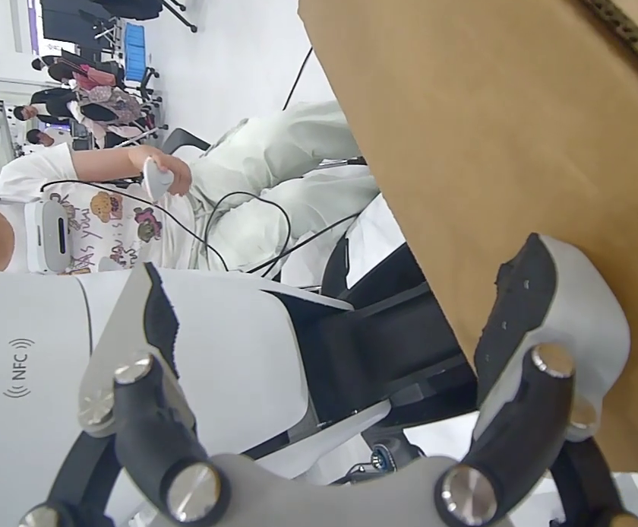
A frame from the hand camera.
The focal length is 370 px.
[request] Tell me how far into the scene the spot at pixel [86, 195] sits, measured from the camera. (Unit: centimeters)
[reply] 94.6cm
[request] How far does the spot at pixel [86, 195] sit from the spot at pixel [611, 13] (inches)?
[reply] 43.7in
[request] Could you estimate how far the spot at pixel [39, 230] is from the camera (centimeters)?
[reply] 89.6cm
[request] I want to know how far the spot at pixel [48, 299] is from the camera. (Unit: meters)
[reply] 0.281m
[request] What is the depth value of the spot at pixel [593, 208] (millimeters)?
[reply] 89mm
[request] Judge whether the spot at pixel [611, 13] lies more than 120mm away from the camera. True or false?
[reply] false
